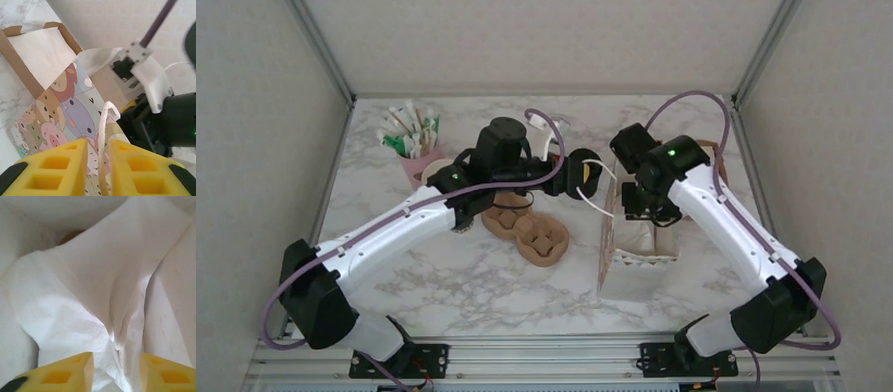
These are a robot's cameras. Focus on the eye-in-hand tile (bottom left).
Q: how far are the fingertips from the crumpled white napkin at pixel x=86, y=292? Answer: The separation between the fingertips and the crumpled white napkin at pixel x=86, y=292 measures 5 cm.
